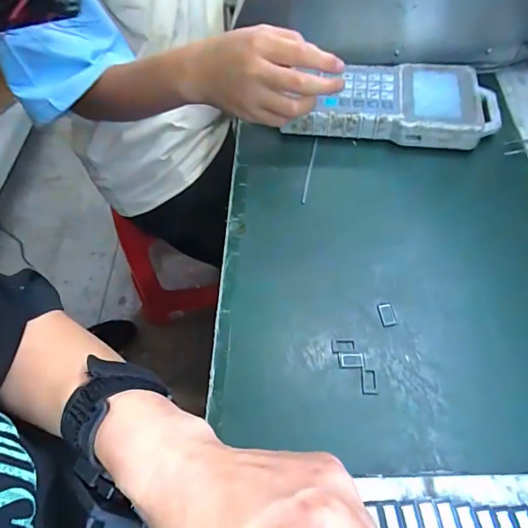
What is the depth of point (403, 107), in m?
0.44
